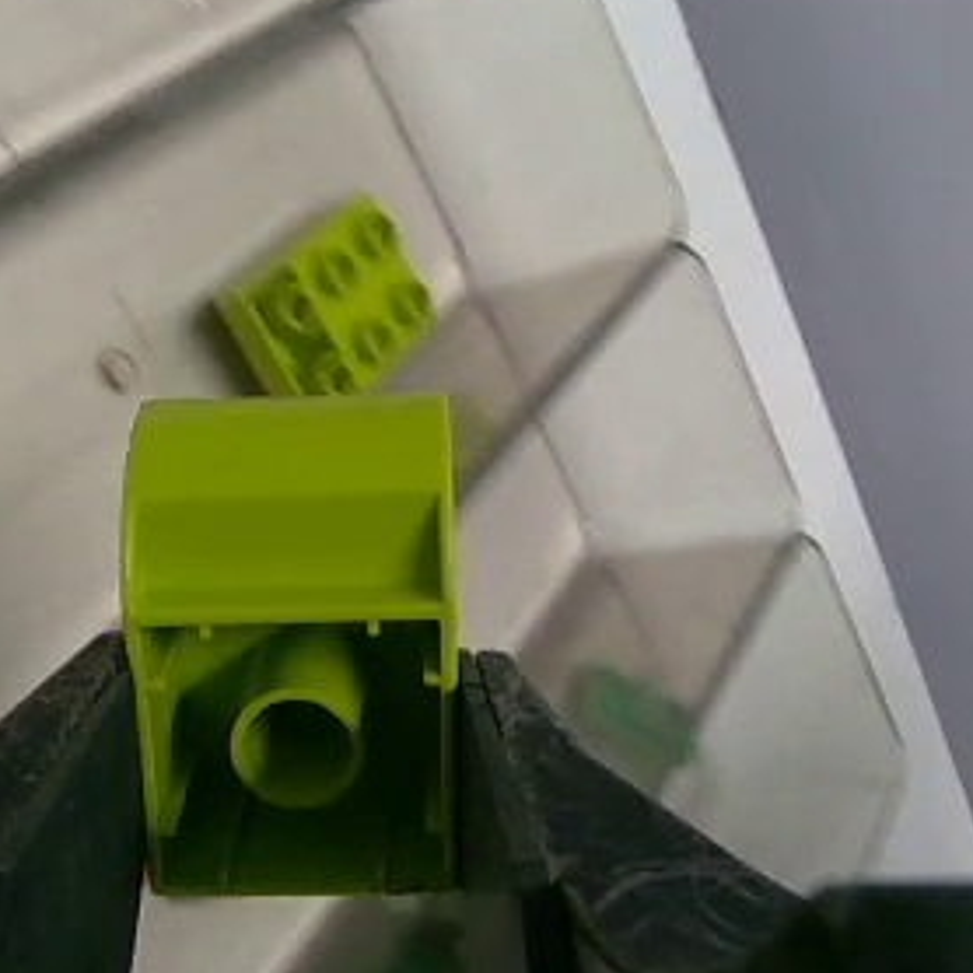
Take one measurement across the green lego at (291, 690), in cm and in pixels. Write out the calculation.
True span ≈ 4.9 cm
Endpoints: (285, 402), (296, 889)
Span in pixels = √((296 − 285)² + (889 − 402)²) = 487 px
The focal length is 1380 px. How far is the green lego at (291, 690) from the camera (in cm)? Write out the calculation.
Depth = focal length × true span ÷ span in pixels = 1380 × 4.9 ÷ 487 = 13.9 cm
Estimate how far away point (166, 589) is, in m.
0.13
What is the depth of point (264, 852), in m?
0.14
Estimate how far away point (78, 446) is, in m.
0.25
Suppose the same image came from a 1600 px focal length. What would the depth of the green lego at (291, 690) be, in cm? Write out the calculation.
Depth = focal length × true span ÷ span in pixels = 1600 × 4.9 ÷ 487 = 16.1 cm
